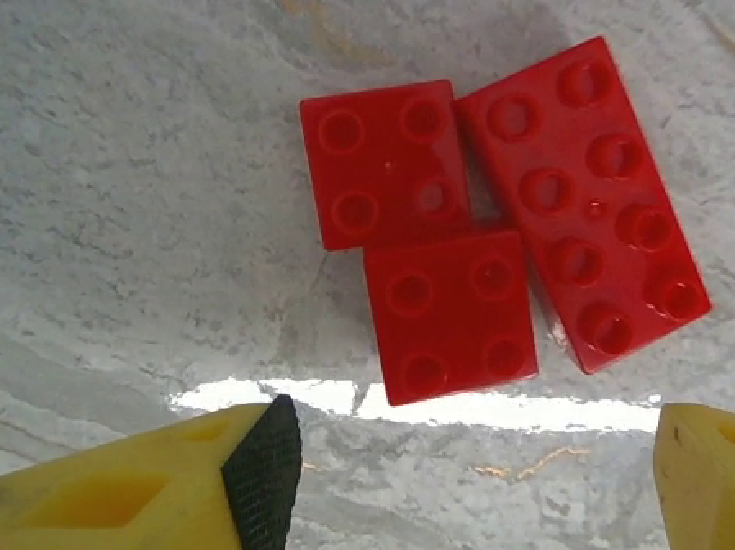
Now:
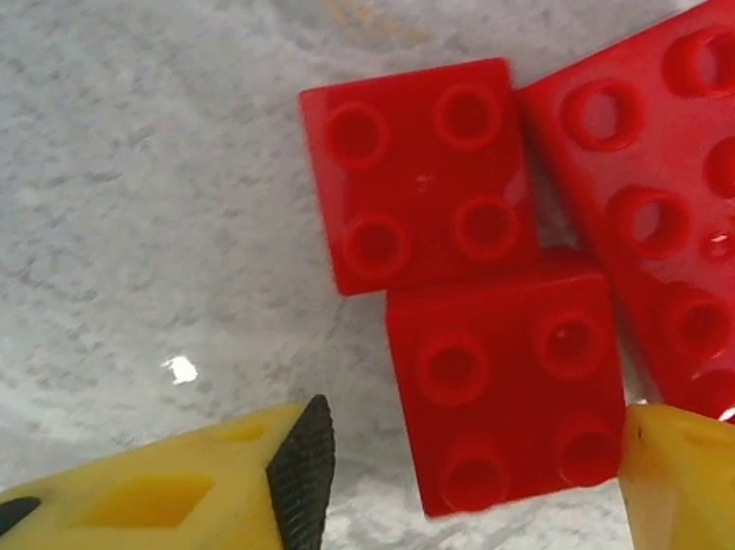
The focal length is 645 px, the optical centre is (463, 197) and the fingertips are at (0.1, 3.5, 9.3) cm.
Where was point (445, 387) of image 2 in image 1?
[404, 314]
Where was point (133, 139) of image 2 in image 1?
[166, 134]
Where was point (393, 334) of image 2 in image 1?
[369, 278]
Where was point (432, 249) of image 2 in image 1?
[396, 215]
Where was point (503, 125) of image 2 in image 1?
[447, 125]
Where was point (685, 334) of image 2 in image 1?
[572, 271]
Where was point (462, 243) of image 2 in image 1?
[418, 209]
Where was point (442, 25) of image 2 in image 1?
[402, 53]
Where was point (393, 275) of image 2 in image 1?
[368, 235]
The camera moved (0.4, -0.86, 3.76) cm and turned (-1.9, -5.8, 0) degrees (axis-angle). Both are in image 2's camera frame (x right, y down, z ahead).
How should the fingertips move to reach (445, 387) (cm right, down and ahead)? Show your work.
Match in image 1: (404, 314)
Lens distortion: small
Without the rotation = (404, 314) rotated by (1.9, 5.8, 0) degrees = (470, 292)
Disparity in y = 292 - 387 = -95 px
Pixels from centre = 292 - 197 = 95 px
Depth = (focal length × move down - pixels from centre × move ahead) / disparity = (645 × (-0.86) - 95 × 3.76) / (-95) = (-554.7 - 357.2) / (-95) = -911.9 / (-95) = 9.6 cm
Right of the camera = (x - centre x) × depth / focal length = (445 - 463) × 9.6 / 645 = -0.3 cm
Down from the camera = (y - centre y) × depth / focal length = (387 - 197) × 9.6 / 645 = 2.8 cm
From the fingertips = (right, down, depth) - fingertips = (-0.3, 2.8, 9.6) - (0.1, 3.5, 9.3) = (-0.4, -0.7, 0.3) cm
Between the fingers? maybe
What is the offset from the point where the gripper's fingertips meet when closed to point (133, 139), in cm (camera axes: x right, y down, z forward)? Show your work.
Match in image 1: (166, 134)
Lens distortion: small
Without the rotation = (166, 134) rotated by (1.9, 5.8, 0) degrees = (241, 115)
Disparity in x = 241 - 133 = 108 px
Pixels from centre = 241 - 463 = -222 px
Depth = (focal length × move right - pixels from centre × move ahead) / disparity = (645 × 0.4 - (-222) × 3.76) / 108 = (258 - (-834.72)) / 108 = 1092.72 / 108 = 10.1 cm
Right of the camera = (x - centre x) × depth / focal length = (133 - 463) × 10.1 / 645 = -5.2 cm
Down from the camera = (y - centre y) × depth / focal length = (139 - 197) × 10.1 / 645 = -0.9 cm
From the fingertips = (right, down, depth) - fingertips = (-5.2, -0.9, 10.1) - (0.1, 3.5, 9.3) = (-5.3, -4.4, 0.8) cm
Between the fingers? no
